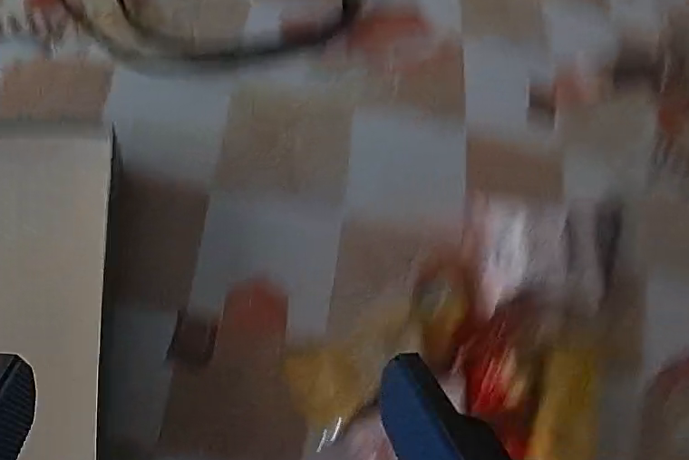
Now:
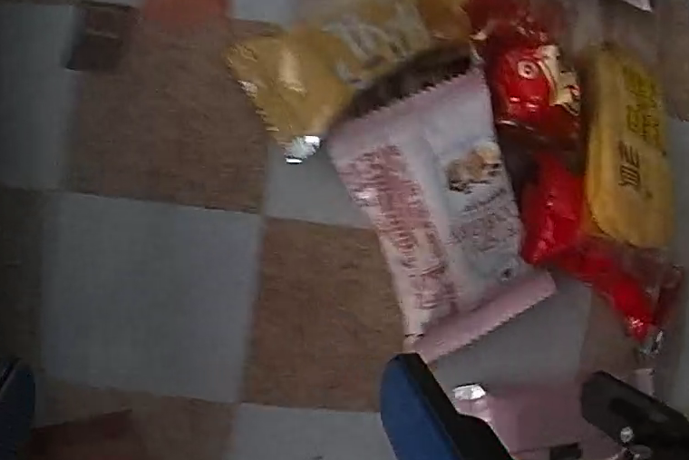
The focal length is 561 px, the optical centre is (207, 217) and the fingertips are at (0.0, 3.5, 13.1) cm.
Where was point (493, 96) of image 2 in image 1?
[465, 396]
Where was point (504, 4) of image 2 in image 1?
[481, 325]
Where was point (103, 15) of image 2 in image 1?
[194, 325]
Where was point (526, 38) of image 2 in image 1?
[494, 349]
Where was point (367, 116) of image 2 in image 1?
[376, 411]
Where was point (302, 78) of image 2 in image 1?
[334, 381]
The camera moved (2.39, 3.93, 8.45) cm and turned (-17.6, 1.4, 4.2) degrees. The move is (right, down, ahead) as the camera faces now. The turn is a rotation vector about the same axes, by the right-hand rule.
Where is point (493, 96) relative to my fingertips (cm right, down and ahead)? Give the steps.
In image 1: (465, 396)
Lens distortion: too large to triangulate
Depth by eye: about 16.7 cm
Right of the camera: about 9.6 cm
Down from the camera: about -4.0 cm
Offset = (right, down, depth) - fingertips = (9.6, -4.0, 16.7) - (0.0, 3.5, 13.1) = (9.6, -7.5, 3.6) cm
Would the fingertips close on that exact spot? no
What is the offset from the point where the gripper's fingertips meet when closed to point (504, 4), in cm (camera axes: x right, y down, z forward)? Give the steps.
In image 1: (481, 325)
Lens distortion: too large to triangulate
Depth by eye: about 16.0 cm
Right of the camera: about 10.0 cm
Down from the camera: about -7.2 cm
Offset = (right, down, depth) - fingertips = (10.0, -7.2, 16.0) - (0.0, 3.5, 13.1) = (10.0, -10.7, 2.9) cm
Would the fingertips close on that exact spot? no
